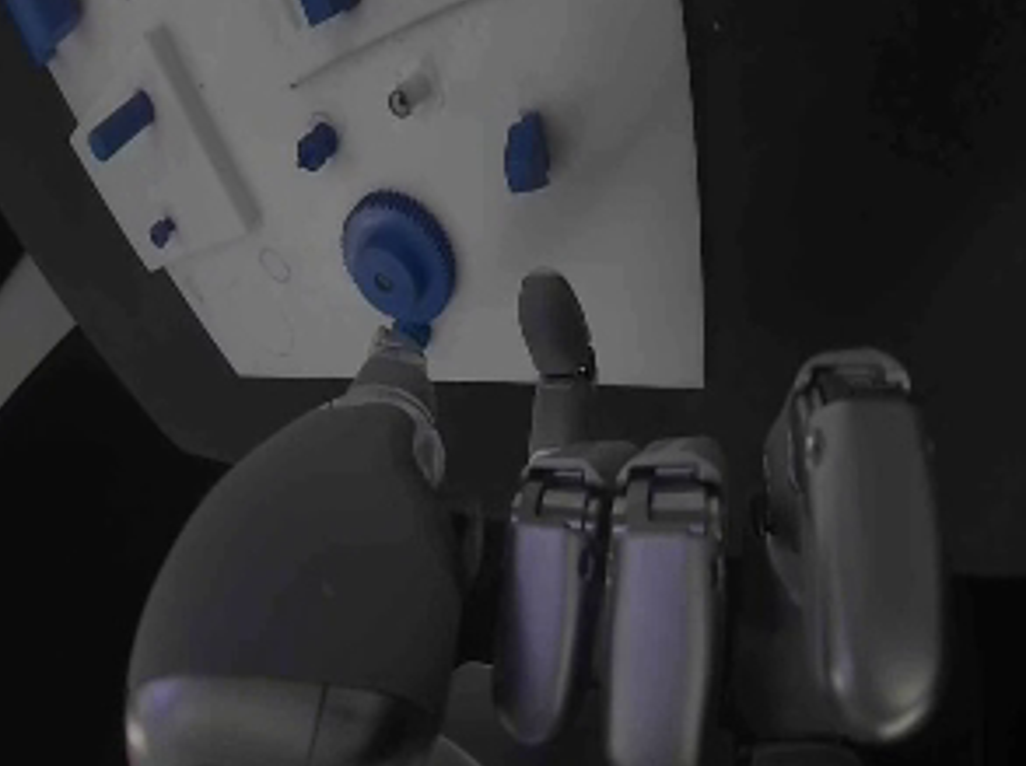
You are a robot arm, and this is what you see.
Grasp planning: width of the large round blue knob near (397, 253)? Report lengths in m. 0.059
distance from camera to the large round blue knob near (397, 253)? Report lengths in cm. 21.5
